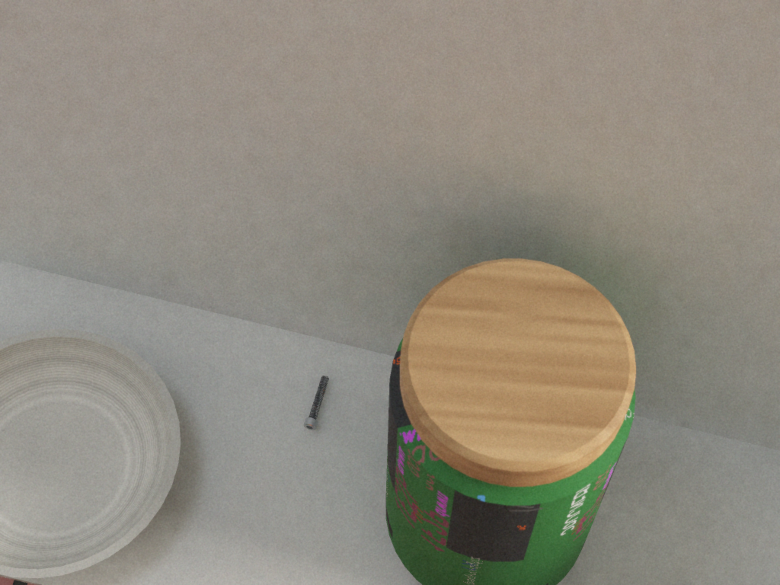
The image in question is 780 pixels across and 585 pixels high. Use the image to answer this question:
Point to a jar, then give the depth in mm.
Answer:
(505, 423), 382 mm

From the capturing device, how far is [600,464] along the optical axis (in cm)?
39.6

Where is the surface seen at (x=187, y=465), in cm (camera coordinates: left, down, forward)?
(7.1, 6.0, 50.8)

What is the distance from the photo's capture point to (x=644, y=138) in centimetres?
37.7

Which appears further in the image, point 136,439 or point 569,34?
point 136,439

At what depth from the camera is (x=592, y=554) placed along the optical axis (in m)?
0.495

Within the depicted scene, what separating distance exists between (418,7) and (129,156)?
5.31 inches

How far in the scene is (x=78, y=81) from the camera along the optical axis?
1.389ft

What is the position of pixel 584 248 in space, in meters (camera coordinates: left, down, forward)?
(-0.057, -0.013, 0.431)

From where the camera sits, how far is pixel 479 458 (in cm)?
37.8

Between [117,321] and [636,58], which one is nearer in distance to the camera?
[636,58]

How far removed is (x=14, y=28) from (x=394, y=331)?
17.2 centimetres

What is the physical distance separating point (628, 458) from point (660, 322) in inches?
2.88

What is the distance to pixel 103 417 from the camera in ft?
1.680

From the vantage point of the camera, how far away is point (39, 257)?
535mm

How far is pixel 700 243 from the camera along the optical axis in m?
0.412

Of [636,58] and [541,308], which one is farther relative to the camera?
[541,308]

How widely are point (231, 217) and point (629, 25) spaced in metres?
0.173
